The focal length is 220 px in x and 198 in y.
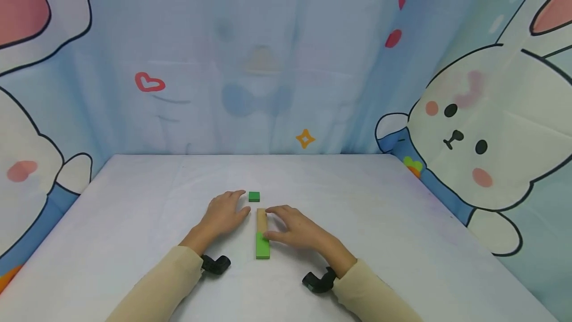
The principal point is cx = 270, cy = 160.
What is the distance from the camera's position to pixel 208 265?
411mm

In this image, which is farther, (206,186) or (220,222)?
(206,186)

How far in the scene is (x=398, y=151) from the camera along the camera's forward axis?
0.84m

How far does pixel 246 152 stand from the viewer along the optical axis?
77.4 centimetres

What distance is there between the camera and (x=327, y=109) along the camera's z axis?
69.1 cm

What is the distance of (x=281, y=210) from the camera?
0.49 meters

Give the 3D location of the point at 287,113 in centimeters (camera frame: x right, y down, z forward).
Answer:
(5.3, -16.3, 68.2)

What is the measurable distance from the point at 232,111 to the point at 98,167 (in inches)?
17.05

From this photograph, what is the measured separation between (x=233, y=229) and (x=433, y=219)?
1.786 feet

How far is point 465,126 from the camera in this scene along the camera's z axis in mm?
591

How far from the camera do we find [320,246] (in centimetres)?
40.6

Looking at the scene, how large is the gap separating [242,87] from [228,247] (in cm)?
45.3

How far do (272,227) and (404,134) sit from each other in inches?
24.55

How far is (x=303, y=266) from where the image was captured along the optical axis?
455mm

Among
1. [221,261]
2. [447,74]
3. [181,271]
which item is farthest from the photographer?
[447,74]

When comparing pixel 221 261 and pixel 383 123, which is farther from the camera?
pixel 383 123

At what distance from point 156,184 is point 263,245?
0.36 m

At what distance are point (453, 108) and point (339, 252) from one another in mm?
575

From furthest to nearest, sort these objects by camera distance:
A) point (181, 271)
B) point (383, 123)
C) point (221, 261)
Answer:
point (383, 123), point (221, 261), point (181, 271)

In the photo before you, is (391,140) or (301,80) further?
(391,140)

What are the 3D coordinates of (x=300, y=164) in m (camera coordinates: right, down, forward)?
(0.102, 0.011, 0.751)

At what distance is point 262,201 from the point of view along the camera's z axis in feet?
1.98

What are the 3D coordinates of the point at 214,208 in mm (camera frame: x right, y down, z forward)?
(-129, 122, 506)
